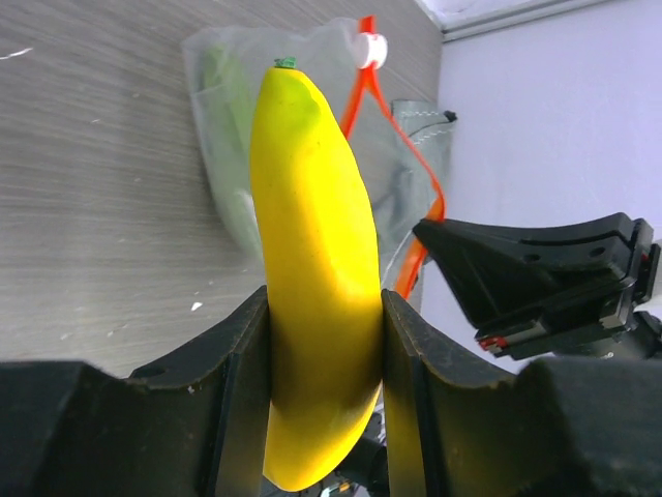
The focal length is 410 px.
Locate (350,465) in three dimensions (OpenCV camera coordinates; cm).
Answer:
(2.6, 30.1, 56.5)

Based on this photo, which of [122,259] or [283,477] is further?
[122,259]

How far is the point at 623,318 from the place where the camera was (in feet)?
0.644

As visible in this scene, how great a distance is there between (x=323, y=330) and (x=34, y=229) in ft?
0.917

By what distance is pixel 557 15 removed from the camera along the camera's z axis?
0.723 m

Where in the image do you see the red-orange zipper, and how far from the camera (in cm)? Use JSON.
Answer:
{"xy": [437, 208], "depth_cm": 28.6}

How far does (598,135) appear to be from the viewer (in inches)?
26.89

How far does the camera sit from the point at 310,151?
0.343ft

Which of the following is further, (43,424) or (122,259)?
(122,259)

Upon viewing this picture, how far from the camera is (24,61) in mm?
278

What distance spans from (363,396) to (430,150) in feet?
2.338

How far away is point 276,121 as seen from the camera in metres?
0.106

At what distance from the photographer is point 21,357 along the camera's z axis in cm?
28.7

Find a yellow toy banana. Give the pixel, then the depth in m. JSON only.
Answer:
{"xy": [316, 228], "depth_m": 0.104}

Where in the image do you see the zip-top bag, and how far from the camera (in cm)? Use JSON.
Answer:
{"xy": [403, 186], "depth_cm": 66.9}

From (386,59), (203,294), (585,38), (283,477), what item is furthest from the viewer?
(585,38)

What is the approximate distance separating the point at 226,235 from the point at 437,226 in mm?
236

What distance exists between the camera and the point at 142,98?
34.4 centimetres

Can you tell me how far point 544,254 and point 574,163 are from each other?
23.05 inches

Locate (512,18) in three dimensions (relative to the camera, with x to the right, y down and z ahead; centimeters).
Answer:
(34.2, -43.8, 75.7)
